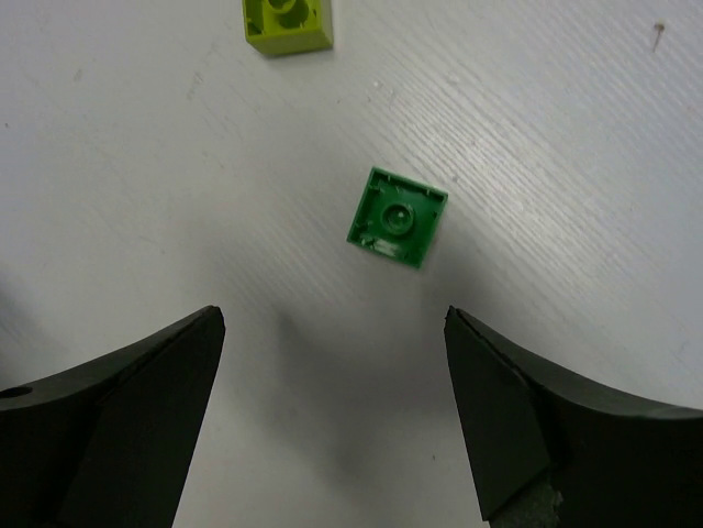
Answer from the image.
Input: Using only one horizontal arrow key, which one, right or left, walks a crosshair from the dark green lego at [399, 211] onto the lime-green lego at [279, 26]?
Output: Left
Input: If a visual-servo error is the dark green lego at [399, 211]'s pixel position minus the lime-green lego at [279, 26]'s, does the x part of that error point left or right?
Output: Right
